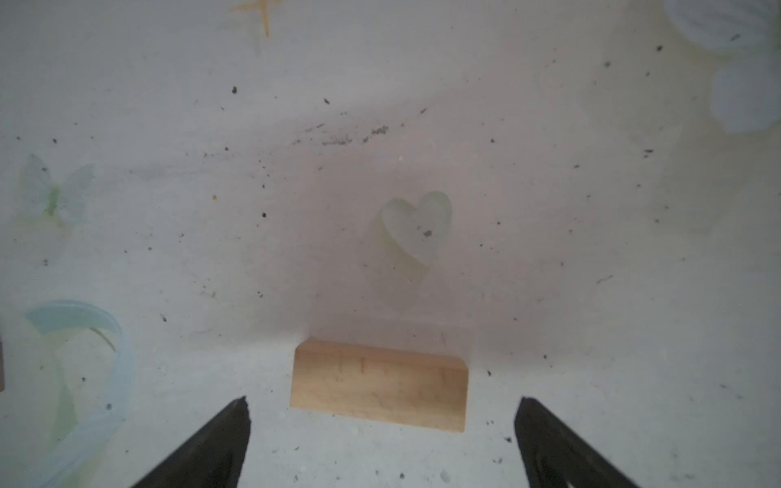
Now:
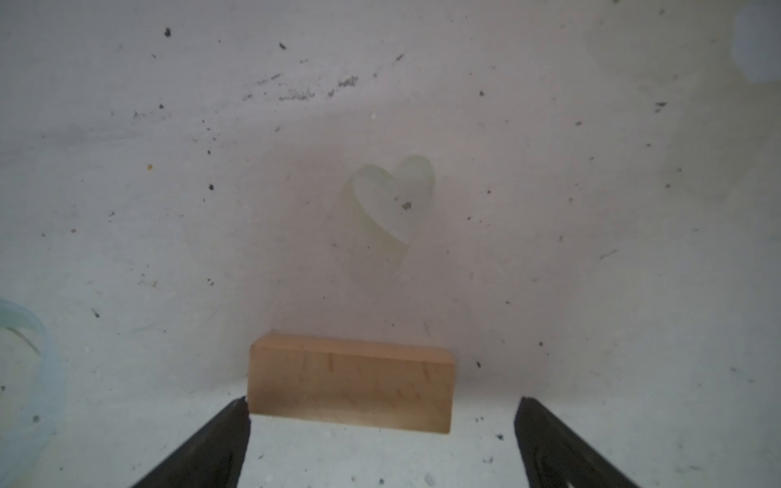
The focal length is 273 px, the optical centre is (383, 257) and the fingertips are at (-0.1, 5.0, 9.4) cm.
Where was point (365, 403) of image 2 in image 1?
[390, 402]
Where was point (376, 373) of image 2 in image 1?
[401, 376]
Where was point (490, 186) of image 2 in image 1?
[499, 218]
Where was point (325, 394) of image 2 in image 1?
[357, 393]
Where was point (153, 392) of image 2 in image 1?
[207, 387]
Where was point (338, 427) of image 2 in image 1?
[365, 424]
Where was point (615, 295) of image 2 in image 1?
[611, 315]
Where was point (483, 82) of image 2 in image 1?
[494, 131]
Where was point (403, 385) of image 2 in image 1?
[423, 387]
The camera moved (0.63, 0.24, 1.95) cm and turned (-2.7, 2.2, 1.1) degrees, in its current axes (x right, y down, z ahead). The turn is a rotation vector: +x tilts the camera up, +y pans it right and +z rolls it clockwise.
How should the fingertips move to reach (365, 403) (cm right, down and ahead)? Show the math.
Match in image 1: (390, 402)
Lens distortion: small
Corrected for the turn = (390, 402) rotated by (2.7, -2.2, -1.1) degrees = (382, 386)
Parallax in x = 382 - 365 = 17 px
Pixels from centre = 382 - 383 = -1 px
Depth = (focal length · move right - pixels from centre · move ahead) / parallax = (273 · 0.63 - (-1) · 1.95) / 17 = (171.99 - (-1.95)) / 17 = 173.94 / 17 = 10.2 cm
Right of the camera ≈ -0.7 cm
Down from the camera ≈ 5.1 cm
From the fingertips = (right, down, depth) - fingertips = (-0.7, 5.1, 10.2) - (-0.1, 5.0, 9.4) = (-0.6, 0.1, 0.8) cm
Between the fingers? maybe
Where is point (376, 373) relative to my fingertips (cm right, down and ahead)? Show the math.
Match in image 1: (401, 376)
Lens distortion: small
Corrected for the turn = (401, 376) rotated by (2.7, -2.2, -1.1) degrees = (392, 361)
Parallax in x = 392 - 376 = 16 px
Pixels from centre = 392 - 383 = 9 px
Depth = (focal length · move right - pixels from centre · move ahead) / parallax = (273 · 0.63 - 9 · 1.95) / 16 = (171.99 - 17.55) / 16 = 154.44 / 16 = 9.7 cm
Right of the camera ≈ -0.2 cm
Down from the camera ≈ 3.8 cm
From the fingertips = (right, down, depth) - fingertips = (-0.2, 3.8, 9.7) - (-0.1, 5.0, 9.4) = (-0.1, -1.2, 0.3) cm
Between the fingers? maybe
